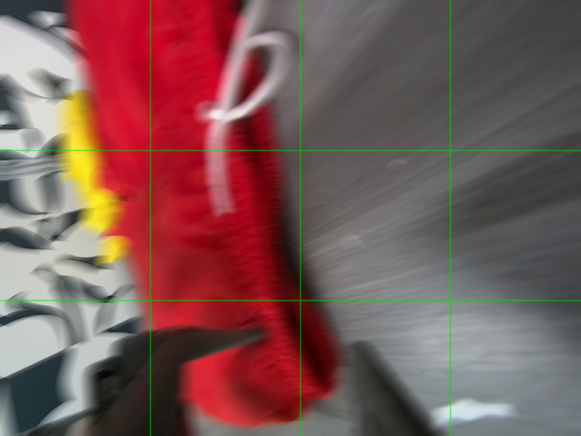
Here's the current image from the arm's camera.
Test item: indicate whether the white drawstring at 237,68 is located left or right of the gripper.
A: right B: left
B

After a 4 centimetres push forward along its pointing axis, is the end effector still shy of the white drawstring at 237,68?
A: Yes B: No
A

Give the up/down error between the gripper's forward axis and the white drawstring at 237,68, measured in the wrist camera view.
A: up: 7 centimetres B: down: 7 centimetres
A

